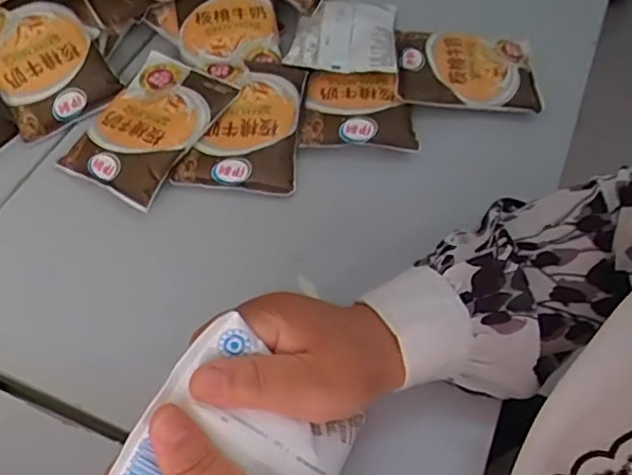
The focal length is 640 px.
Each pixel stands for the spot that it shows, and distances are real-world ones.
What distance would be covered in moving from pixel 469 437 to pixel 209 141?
29.8cm

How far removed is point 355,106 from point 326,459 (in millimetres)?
302

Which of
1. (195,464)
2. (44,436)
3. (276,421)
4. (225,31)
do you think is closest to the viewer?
(195,464)

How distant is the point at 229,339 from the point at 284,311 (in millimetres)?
35

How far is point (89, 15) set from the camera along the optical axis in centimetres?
56.1

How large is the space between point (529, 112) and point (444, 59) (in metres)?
0.086

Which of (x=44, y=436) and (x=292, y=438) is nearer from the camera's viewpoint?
(x=292, y=438)

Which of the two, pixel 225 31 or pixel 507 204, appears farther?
pixel 225 31

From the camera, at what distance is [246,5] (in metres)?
0.577

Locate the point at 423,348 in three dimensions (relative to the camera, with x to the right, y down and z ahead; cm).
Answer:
(6.0, 6.2, 35.3)

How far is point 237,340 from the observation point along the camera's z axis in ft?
1.006

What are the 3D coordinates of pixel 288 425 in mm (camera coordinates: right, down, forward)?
(-13, 94, 316)

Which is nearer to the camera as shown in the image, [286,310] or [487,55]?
[286,310]

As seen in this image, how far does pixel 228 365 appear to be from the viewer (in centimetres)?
30.0

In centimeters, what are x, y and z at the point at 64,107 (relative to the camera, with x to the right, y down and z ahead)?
(-21.4, -11.0, 53.9)

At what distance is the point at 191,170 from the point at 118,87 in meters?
0.118

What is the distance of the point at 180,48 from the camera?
1.868 ft

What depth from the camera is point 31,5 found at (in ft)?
1.771

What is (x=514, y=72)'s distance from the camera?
559mm

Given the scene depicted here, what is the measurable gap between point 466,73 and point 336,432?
1.133 ft

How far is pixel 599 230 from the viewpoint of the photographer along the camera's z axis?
39.8cm

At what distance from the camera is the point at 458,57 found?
56.2 cm

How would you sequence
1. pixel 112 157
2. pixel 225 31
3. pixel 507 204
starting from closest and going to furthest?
1. pixel 507 204
2. pixel 112 157
3. pixel 225 31
